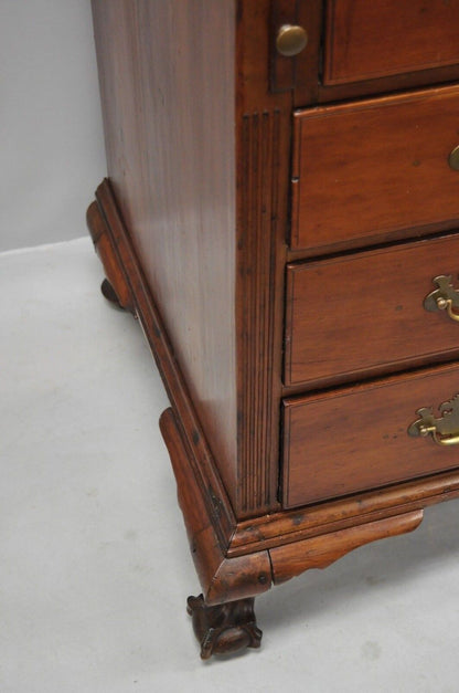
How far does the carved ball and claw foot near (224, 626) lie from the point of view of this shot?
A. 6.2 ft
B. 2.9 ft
A.
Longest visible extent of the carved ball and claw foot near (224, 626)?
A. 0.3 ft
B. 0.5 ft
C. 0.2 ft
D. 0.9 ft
A.
